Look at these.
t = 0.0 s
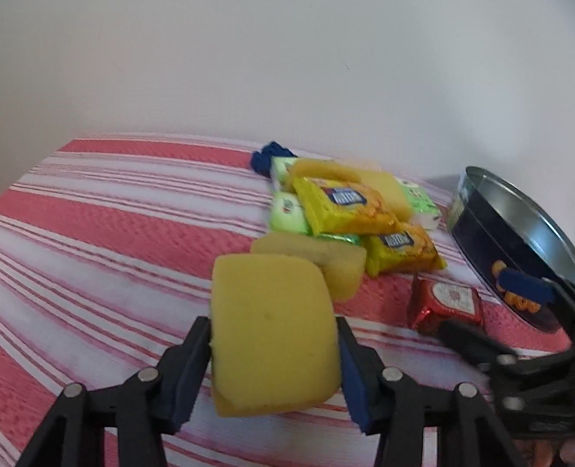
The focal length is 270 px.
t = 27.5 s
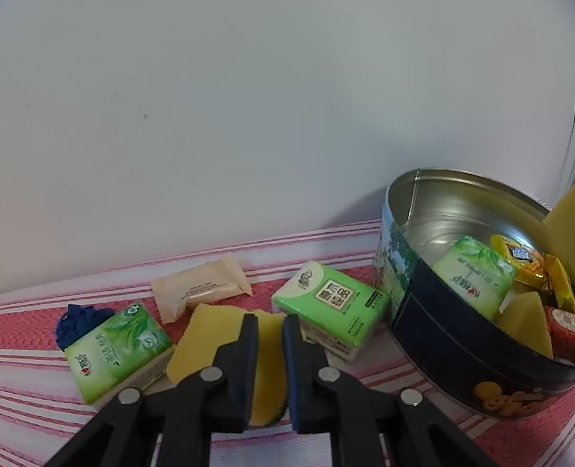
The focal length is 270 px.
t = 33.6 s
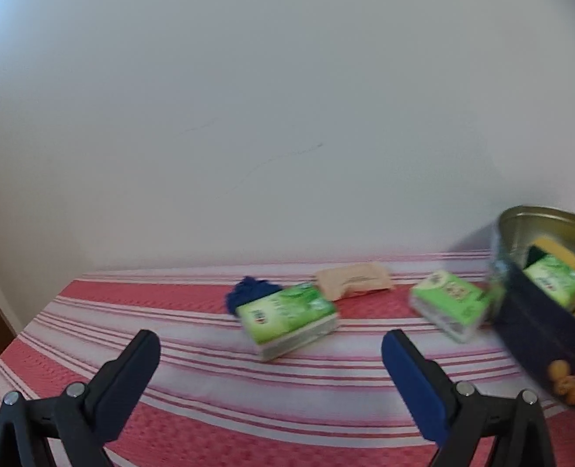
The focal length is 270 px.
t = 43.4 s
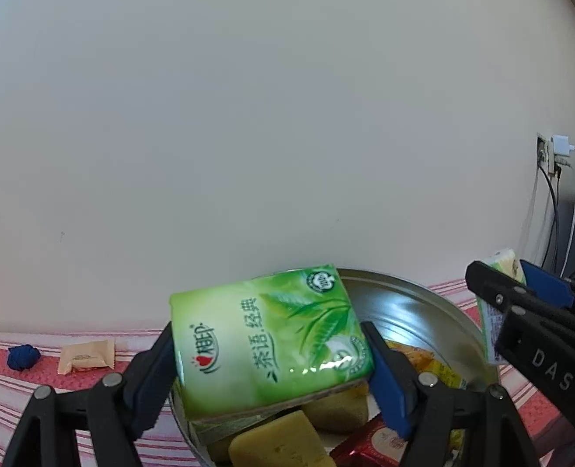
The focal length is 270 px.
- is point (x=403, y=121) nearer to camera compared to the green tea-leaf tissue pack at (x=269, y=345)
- no
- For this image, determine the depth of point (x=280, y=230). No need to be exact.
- 34 centimetres
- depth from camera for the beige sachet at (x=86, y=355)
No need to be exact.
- 26 centimetres
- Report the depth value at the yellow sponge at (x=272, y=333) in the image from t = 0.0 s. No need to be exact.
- 10 centimetres
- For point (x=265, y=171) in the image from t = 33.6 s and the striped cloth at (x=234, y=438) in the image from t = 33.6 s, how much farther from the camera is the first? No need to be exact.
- 16 centimetres
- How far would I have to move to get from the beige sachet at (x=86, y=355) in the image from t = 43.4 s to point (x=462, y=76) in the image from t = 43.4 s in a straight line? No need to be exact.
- 69 centimetres
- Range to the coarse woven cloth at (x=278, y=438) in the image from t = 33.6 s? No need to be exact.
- 15 centimetres
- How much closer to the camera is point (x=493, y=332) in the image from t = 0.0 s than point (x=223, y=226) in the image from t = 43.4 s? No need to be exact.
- 14 centimetres
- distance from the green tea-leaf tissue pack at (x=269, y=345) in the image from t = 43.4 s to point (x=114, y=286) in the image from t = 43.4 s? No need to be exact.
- 32 centimetres
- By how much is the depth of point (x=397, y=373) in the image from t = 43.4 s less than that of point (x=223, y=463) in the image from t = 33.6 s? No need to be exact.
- 6 centimetres
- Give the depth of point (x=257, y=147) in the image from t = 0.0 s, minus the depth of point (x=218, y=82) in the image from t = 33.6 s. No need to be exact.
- 10 centimetres
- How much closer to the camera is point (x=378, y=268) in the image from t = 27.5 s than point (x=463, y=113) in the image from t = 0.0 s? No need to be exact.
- 11 centimetres
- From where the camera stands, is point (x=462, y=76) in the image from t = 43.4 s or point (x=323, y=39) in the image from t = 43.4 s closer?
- point (x=323, y=39) in the image from t = 43.4 s
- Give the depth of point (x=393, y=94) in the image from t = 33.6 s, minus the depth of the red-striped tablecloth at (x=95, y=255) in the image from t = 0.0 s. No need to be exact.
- 7 centimetres
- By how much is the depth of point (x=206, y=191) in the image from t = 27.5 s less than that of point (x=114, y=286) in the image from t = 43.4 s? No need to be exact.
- 7 centimetres
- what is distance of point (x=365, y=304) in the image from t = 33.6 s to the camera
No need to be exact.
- 28 centimetres
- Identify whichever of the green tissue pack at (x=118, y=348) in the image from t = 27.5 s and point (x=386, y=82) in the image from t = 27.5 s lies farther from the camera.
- point (x=386, y=82) in the image from t = 27.5 s
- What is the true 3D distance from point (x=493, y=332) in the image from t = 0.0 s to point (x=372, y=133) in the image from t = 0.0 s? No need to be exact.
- 32 centimetres
